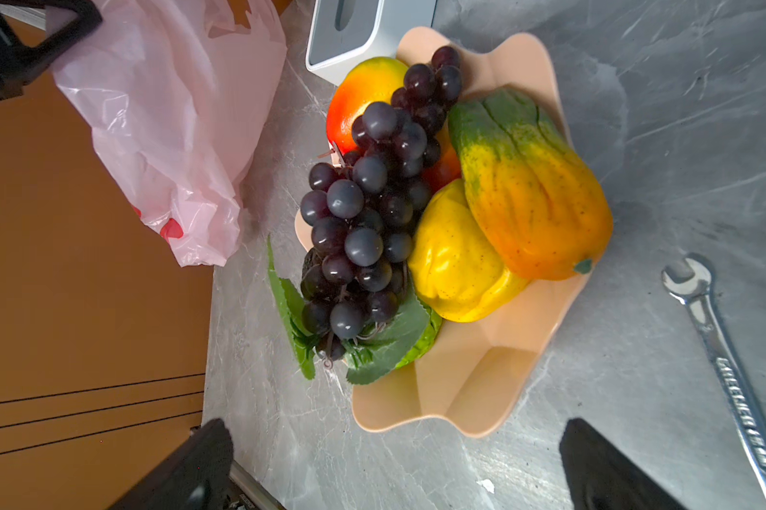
The small metal wrench at (688,287), relative to the gripper: left side or right side?
Right.
Forward gap along the approach axis between gripper tips and the small metal wrench at (688,287)?
3.1in.
